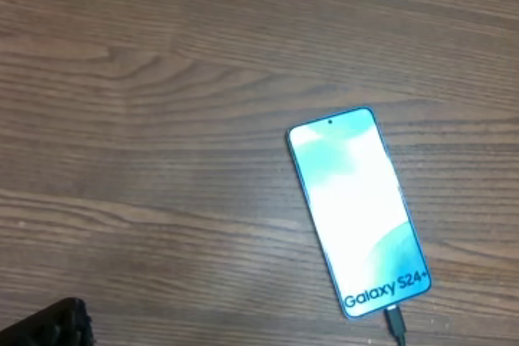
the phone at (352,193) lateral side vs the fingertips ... right
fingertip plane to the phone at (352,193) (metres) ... 0.25
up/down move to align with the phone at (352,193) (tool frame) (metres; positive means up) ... -0.12
